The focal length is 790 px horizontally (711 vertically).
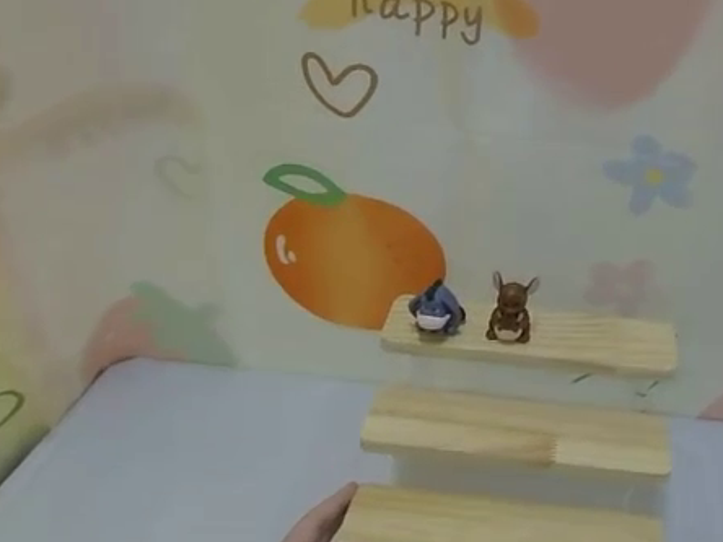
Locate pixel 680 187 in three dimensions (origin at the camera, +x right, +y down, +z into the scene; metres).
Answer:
(0.233, -0.067, 0.547)

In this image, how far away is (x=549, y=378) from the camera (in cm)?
70.9

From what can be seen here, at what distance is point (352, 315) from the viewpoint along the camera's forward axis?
723 mm

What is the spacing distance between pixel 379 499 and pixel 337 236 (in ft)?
0.788

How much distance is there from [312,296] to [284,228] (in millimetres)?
78

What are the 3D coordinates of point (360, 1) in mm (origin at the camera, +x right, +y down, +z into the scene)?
(-2, -200, 522)

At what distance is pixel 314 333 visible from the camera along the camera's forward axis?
2.480ft

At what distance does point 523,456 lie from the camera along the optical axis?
1.664 feet

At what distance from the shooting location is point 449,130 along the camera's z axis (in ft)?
1.872

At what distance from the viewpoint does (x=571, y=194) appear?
577 millimetres

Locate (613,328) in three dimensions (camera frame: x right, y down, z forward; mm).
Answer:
(170, 45, 523)

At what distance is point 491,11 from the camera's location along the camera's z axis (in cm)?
50.0

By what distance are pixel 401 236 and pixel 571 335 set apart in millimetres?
181

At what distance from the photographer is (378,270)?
67.7 cm

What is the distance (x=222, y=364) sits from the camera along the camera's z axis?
2.714 feet

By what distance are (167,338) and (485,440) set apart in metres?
0.406
